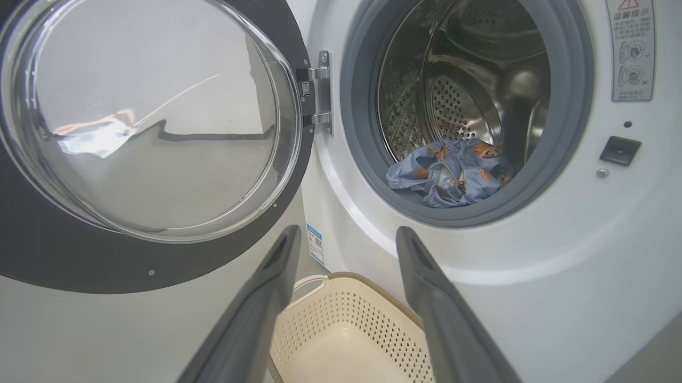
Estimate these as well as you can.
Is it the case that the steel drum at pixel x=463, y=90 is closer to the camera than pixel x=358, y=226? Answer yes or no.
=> no
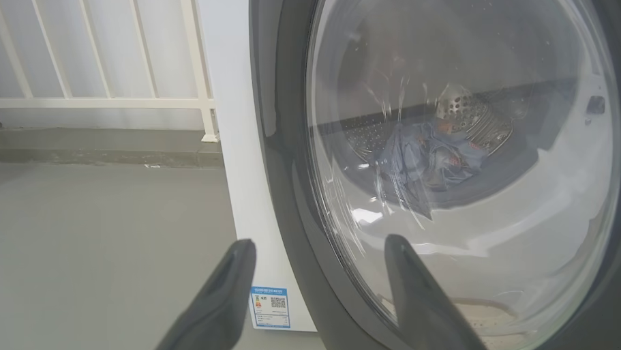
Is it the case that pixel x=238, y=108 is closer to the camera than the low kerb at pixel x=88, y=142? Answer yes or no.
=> yes
